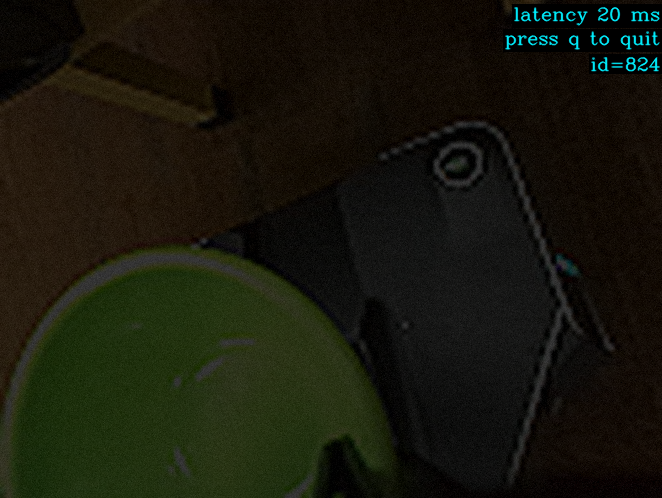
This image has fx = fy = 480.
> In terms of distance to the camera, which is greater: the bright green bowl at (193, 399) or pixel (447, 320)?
Probably pixel (447, 320).
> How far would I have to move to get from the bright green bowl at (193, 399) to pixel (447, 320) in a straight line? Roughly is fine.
The distance is about 459 mm.
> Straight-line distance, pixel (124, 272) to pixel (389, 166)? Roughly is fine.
approx 527 mm
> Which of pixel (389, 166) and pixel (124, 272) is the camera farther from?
I think pixel (389, 166).
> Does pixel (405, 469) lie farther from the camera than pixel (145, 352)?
No
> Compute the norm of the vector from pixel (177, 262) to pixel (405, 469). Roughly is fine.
Roughly 82 mm.
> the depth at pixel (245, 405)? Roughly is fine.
Roughly 161 mm.
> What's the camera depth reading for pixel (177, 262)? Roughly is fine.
Estimated at 137 mm.
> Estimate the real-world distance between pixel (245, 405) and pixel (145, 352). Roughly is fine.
Close to 38 mm.
